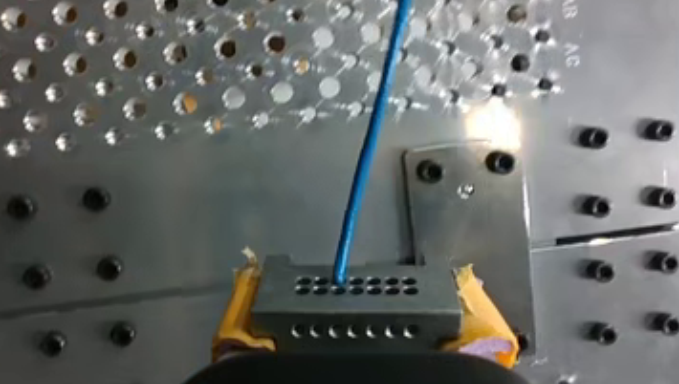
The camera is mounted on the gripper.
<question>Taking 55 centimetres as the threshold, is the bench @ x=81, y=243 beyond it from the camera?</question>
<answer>no</answer>
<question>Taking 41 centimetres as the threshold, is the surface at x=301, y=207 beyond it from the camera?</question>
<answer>no</answer>
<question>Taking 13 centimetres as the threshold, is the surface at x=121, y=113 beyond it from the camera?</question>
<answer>yes</answer>
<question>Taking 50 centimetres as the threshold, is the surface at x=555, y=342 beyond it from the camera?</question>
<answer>no</answer>
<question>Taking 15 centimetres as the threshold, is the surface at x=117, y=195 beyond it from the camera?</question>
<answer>yes</answer>
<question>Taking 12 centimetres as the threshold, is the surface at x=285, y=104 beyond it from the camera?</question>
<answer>yes</answer>
